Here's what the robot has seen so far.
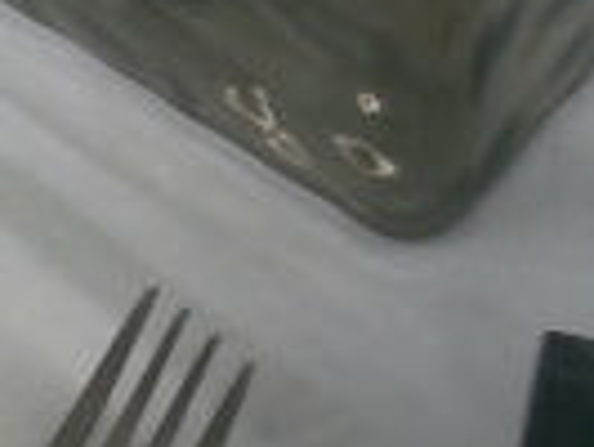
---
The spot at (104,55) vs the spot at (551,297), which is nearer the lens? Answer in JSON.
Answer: {"result": "spot at (551,297)"}
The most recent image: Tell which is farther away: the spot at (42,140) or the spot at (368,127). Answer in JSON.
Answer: {"result": "spot at (42,140)"}
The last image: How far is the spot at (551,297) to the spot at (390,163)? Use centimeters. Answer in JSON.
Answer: {"result_cm": 3.0}
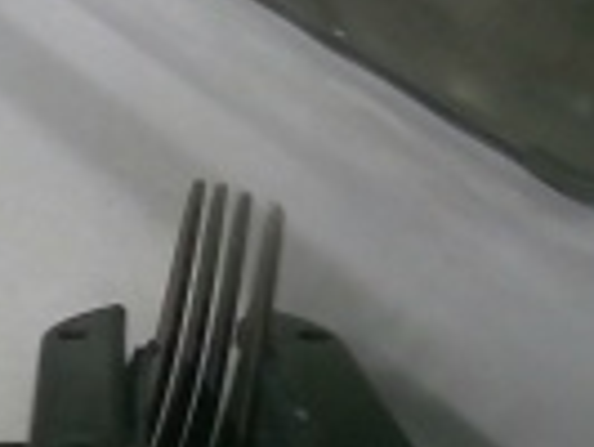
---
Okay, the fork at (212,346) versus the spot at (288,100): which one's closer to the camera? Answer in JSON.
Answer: {"result": "fork at (212,346)"}
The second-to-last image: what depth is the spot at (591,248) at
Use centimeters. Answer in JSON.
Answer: {"result_cm": 14.4}
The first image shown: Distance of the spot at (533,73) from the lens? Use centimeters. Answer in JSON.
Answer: {"result_cm": 13.5}
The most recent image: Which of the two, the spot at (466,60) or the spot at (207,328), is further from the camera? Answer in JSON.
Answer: {"result": "spot at (466,60)"}
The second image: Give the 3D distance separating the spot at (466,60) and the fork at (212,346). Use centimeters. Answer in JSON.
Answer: {"result_cm": 4.6}
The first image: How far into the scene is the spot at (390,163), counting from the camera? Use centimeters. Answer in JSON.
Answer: {"result_cm": 13.1}
